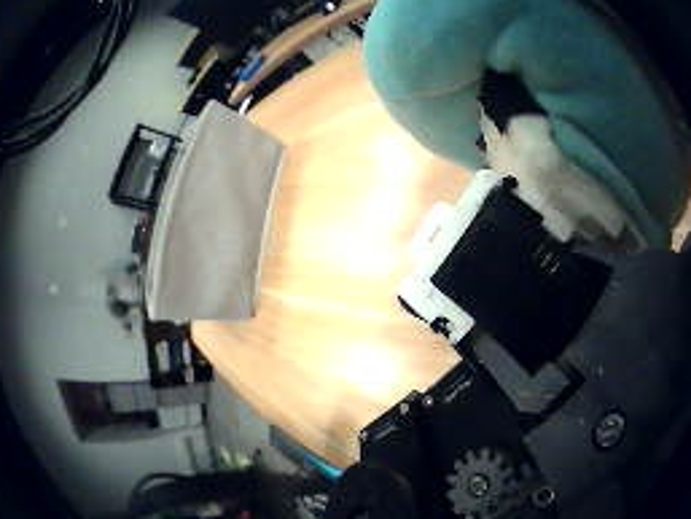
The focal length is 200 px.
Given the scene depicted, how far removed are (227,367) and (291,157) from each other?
43.5 cm

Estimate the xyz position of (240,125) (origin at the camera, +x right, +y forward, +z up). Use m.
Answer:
(-0.165, 0.265, 0.215)

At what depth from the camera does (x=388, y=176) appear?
0.213m

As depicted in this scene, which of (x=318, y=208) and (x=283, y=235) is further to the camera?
(x=283, y=235)

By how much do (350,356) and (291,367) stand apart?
0.332 feet

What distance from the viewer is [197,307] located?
0.237 meters

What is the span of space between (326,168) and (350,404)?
0.301m

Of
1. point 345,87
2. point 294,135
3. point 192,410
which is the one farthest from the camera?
point 192,410

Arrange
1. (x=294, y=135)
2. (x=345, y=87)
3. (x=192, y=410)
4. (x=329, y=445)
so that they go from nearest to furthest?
1. (x=329, y=445)
2. (x=345, y=87)
3. (x=294, y=135)
4. (x=192, y=410)

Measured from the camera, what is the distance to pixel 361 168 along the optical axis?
9.33 inches

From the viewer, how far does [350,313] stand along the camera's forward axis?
0.211m

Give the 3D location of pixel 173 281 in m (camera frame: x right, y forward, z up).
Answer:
(-0.220, 0.209, -0.025)

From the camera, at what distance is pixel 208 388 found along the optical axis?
212.4 cm

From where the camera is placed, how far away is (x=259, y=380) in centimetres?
28.7

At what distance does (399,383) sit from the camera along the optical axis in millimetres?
168

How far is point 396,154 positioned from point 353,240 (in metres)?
0.110

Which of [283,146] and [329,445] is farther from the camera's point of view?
[283,146]

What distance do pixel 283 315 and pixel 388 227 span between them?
0.186 meters

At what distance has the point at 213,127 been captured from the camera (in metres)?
0.231

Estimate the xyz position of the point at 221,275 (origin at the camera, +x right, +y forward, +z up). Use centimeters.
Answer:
(-17.9, 26.6, -2.2)

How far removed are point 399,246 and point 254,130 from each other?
0.300 m

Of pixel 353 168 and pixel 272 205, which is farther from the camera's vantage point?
pixel 272 205

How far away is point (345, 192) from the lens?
0.245m
